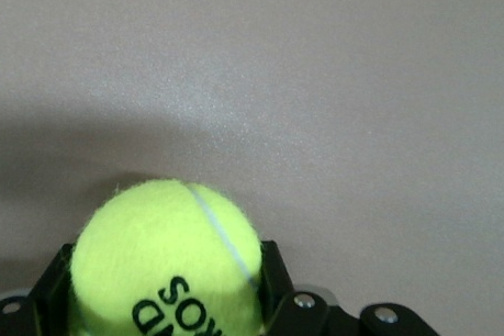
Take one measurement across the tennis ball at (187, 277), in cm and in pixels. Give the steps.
Actual span ≈ 5.9 cm
Edge pixels: (71, 277), (259, 277)
Span in the image = 259 - 71 = 188 px
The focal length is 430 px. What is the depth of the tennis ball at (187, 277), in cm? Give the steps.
Depth = focal length · actual span / span in the image = 430 · 5.9 / 188 = 13.5 cm
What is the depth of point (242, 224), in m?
0.14
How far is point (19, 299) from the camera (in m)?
0.12
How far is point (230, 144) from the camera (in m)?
0.18
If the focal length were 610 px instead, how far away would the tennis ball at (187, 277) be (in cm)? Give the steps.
Depth = focal length · actual span / span in the image = 610 · 5.9 / 188 = 19.1 cm
